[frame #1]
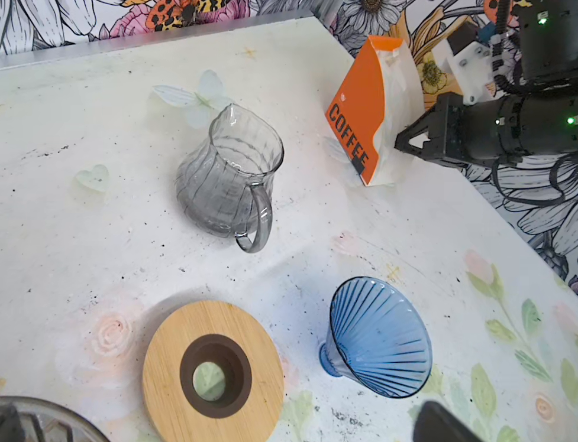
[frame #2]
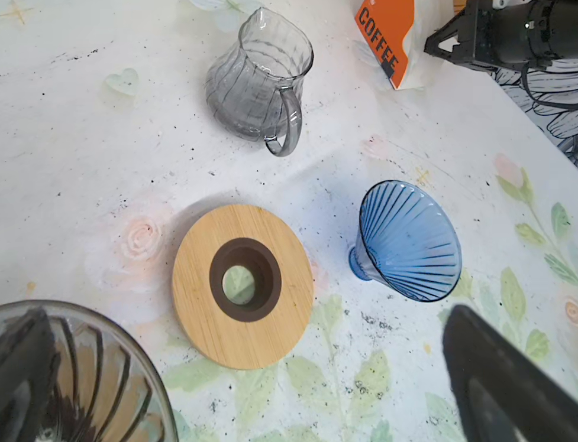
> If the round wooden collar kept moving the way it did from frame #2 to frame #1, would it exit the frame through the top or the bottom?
the bottom
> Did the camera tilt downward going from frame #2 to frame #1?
no
